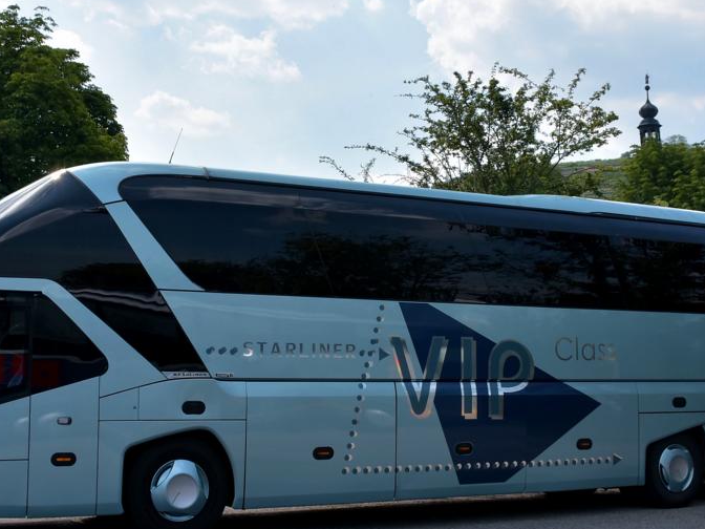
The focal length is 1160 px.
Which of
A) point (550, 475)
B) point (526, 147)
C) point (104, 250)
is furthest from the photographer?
point (526, 147)

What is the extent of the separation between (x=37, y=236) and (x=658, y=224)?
8.34m

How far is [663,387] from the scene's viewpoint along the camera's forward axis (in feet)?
49.0

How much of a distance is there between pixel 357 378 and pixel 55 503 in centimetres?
336

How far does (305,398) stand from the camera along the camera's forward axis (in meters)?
12.0

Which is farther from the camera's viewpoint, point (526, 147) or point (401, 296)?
point (526, 147)

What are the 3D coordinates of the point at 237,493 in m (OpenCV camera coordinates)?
(-1.14, 2.28, 11.59)

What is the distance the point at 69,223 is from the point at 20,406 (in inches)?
70.1

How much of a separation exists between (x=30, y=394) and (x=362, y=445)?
351cm

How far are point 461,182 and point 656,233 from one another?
44.5ft

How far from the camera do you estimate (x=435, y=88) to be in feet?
96.2

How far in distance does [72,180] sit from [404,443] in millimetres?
4458

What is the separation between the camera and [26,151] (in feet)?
129

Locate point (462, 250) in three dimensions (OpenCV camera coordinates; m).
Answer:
(1.26, -0.16, 13.39)

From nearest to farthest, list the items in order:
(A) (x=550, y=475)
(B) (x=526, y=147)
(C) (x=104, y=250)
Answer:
(C) (x=104, y=250) < (A) (x=550, y=475) < (B) (x=526, y=147)

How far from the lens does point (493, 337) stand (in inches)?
526

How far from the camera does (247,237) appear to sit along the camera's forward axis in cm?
1187

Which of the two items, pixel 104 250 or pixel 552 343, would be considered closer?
pixel 104 250

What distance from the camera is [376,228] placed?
12.8m

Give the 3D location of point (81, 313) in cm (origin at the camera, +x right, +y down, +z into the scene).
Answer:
(-256, 46, 1096)

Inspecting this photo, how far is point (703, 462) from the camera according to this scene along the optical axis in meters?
15.5

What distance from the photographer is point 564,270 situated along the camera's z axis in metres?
14.2

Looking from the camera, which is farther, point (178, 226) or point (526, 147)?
point (526, 147)
